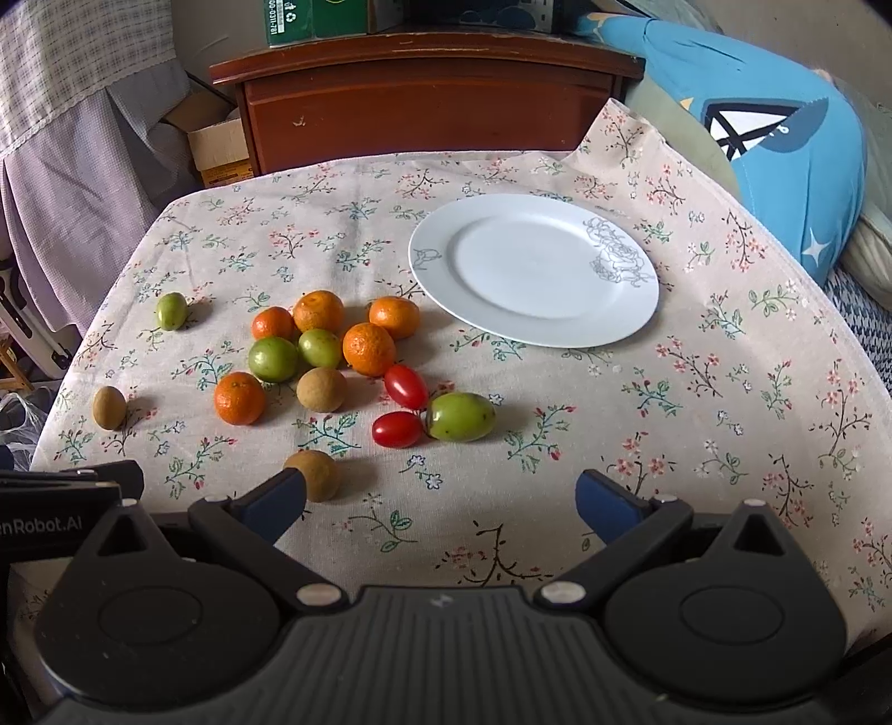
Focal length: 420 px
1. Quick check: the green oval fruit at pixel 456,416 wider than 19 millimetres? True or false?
True.
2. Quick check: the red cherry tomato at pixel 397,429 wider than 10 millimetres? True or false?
True.
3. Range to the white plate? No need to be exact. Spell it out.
Three hundred twenty-two millimetres.
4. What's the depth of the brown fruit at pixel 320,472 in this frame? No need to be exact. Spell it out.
One hundred ninety-four millimetres.
